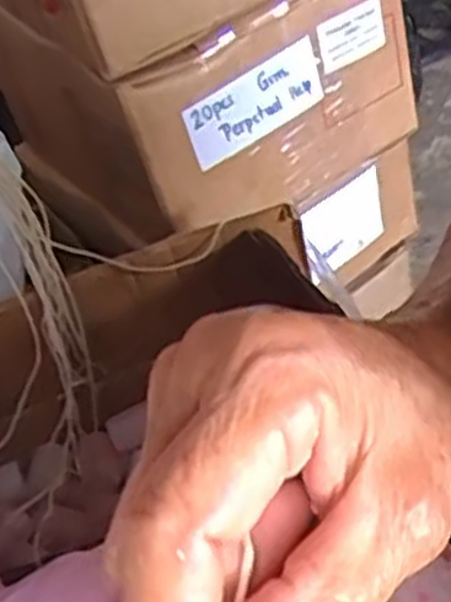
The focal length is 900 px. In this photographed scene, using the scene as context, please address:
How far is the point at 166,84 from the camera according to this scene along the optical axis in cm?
75.5

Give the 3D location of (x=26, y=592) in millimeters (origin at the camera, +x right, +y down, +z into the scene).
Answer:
(-78, 114, 366)

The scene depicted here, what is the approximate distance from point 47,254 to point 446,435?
1.765 ft

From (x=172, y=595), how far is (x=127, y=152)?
29.42 inches

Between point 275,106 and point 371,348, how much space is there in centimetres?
66.1

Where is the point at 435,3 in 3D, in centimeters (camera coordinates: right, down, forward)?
(49.7, -70.6, 205.5)

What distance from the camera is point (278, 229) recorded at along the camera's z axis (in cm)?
74.7

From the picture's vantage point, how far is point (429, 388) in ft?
0.65

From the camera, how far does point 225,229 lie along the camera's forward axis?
732 mm

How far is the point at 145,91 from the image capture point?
747 millimetres

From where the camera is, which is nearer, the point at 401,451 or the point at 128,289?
the point at 401,451

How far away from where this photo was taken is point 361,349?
0.625ft

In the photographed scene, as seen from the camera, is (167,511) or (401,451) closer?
(167,511)

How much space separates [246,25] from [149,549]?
2.175 feet

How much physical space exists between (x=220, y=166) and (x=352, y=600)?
0.67 meters

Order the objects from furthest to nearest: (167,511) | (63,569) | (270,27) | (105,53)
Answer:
(270,27)
(105,53)
(63,569)
(167,511)

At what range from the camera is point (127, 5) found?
69.6 centimetres

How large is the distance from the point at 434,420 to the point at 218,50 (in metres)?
0.62

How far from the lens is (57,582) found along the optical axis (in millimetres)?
371

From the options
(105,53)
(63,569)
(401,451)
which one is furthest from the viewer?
(105,53)

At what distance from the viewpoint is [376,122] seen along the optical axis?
906 mm

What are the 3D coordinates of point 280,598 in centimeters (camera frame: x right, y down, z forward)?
(1.1, 5.7, 17.5)

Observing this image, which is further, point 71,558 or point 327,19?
point 327,19
